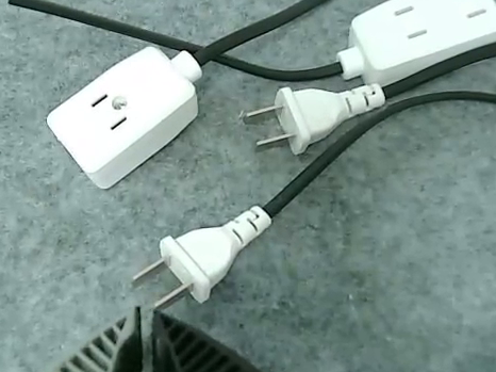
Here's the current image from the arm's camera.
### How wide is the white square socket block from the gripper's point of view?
0.029 m

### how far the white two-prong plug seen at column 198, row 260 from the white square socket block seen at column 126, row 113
0.051 m

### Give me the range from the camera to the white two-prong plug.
0.142 m

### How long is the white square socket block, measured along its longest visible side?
0.044 m

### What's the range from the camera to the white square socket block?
0.150 m

